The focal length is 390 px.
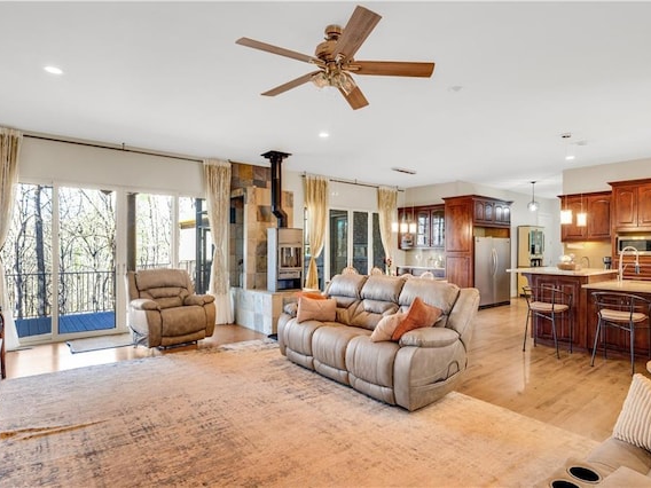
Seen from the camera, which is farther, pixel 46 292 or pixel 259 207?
pixel 259 207

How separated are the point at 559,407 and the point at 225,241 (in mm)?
5264

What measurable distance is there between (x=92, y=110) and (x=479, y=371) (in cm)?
508

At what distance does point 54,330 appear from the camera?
545 centimetres

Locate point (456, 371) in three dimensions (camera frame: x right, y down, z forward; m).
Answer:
(1.15, 1.12, 3.34)

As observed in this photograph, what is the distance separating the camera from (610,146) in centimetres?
554

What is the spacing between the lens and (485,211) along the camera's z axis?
8.52 metres

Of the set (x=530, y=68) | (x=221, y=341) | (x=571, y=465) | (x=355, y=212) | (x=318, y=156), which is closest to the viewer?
(x=571, y=465)

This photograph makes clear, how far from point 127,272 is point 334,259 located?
4336 millimetres

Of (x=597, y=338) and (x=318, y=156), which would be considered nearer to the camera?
(x=597, y=338)

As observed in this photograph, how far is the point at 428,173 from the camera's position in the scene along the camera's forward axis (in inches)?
311

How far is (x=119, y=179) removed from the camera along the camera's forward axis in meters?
5.88

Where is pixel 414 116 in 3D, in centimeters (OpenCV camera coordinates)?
(103, -147, 441)

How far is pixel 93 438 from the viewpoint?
271 centimetres

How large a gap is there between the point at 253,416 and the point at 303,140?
3764 millimetres

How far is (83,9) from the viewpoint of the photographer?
2480 mm

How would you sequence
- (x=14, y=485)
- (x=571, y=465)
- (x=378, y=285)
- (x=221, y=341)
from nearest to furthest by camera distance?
(x=571, y=465) < (x=14, y=485) < (x=378, y=285) < (x=221, y=341)

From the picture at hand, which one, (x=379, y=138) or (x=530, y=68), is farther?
(x=379, y=138)

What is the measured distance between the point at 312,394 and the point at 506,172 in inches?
247

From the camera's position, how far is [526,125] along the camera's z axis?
469cm

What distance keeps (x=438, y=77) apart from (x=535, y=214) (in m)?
8.84

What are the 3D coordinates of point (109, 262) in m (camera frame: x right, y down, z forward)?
(-3.26, 0.29, 5.91)

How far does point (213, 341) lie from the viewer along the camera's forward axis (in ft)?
17.6
